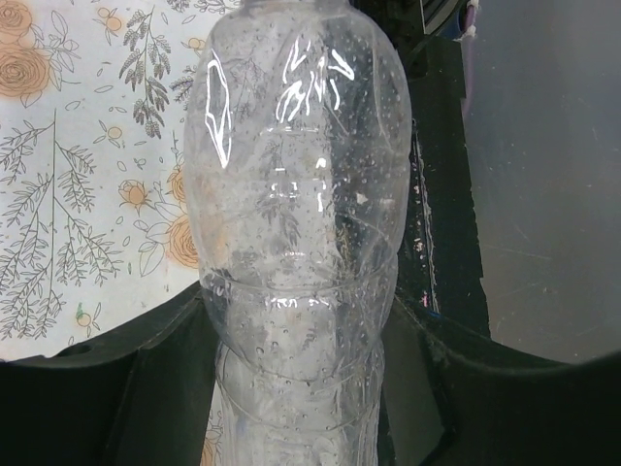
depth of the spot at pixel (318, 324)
about 3.5 inches
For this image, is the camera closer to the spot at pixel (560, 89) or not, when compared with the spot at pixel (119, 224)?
nope
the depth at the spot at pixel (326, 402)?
about 3.9 inches
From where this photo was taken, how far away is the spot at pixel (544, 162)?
about 15.5 inches
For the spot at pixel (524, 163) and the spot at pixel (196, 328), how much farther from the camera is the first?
about 10.8 inches
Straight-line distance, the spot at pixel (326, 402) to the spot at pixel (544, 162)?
about 15.9 inches
